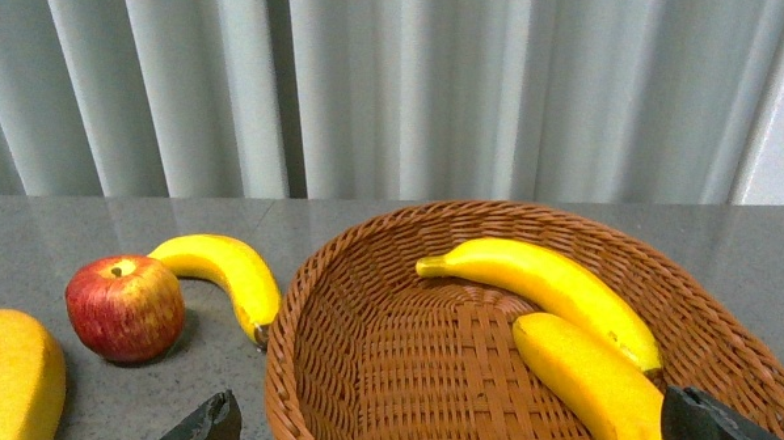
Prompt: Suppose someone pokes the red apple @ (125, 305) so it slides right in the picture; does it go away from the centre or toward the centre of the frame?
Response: Toward the centre.

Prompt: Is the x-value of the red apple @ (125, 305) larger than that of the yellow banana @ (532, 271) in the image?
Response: No.

